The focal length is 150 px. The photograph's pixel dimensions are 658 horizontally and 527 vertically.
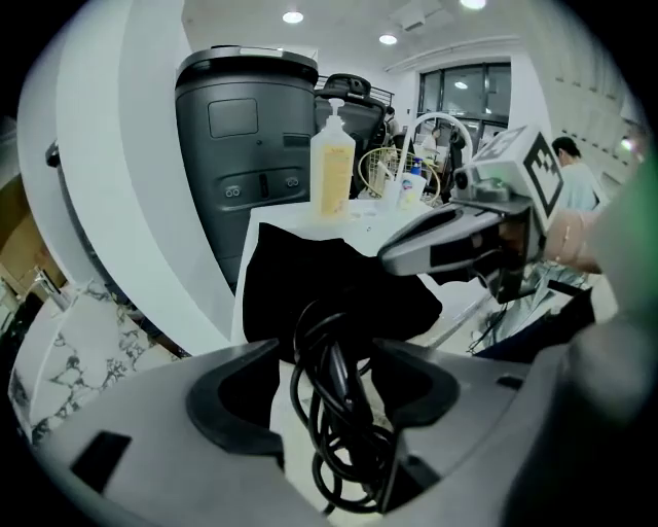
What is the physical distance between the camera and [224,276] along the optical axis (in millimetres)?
615

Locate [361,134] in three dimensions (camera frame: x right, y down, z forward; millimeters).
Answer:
(220, -876, 861)

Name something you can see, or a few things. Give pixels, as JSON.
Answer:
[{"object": "coiled cord", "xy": [335, 380]}, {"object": "cloth bag", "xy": [309, 278]}]

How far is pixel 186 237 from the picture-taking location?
1.114 feet

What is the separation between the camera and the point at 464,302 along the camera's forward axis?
21.0 centimetres

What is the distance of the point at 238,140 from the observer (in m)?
0.39

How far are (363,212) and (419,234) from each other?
1.376 feet

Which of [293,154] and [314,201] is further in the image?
[293,154]

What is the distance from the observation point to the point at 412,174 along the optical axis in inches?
16.88

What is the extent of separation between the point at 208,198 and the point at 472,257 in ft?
2.21

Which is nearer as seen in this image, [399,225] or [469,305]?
[469,305]

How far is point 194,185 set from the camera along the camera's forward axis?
39.6cm

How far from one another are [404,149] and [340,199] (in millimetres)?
269

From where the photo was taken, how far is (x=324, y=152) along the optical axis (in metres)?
0.31

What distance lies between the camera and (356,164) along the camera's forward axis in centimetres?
95.0

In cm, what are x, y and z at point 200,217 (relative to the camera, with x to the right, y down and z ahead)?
(-46.5, -16.7, 45.9)

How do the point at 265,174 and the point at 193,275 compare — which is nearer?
the point at 193,275

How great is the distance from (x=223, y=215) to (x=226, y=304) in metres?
0.35
